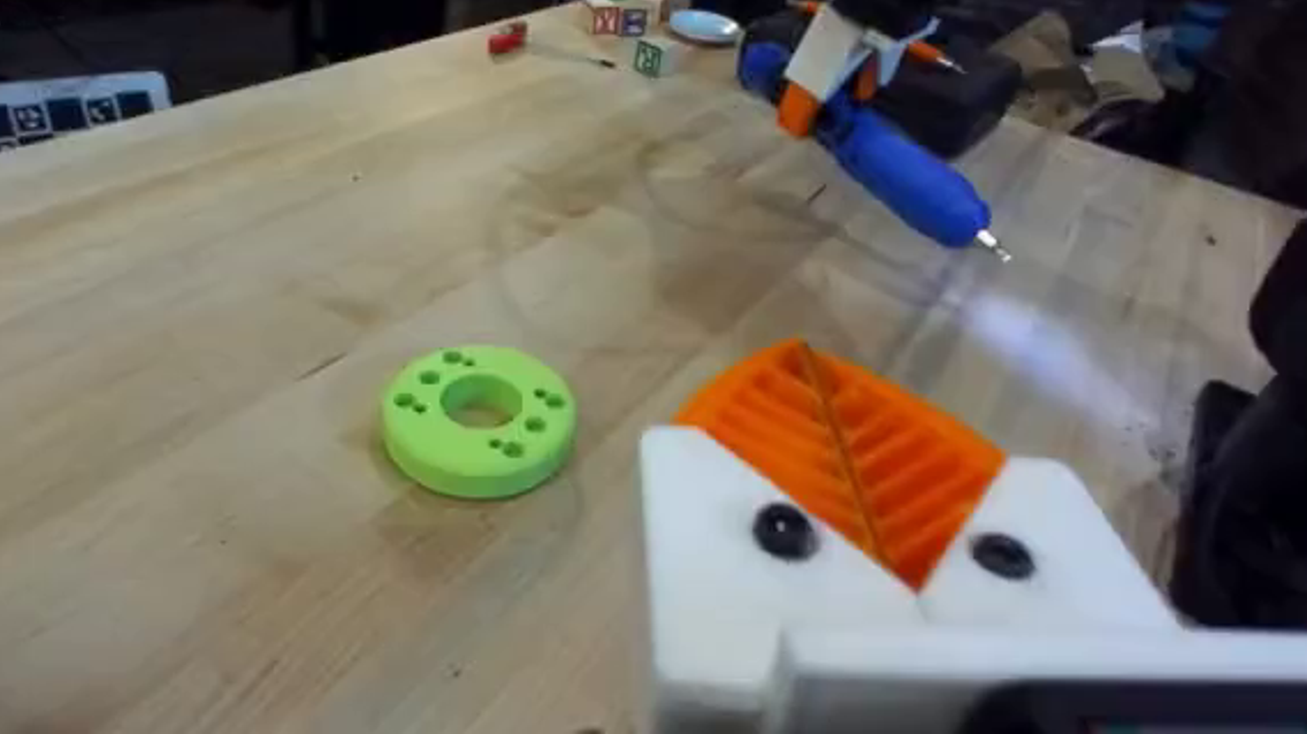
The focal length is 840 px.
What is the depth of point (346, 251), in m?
0.507
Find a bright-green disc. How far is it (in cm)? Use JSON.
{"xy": [475, 403], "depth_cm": 40.7}
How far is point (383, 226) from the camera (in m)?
0.537
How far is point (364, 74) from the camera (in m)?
0.734
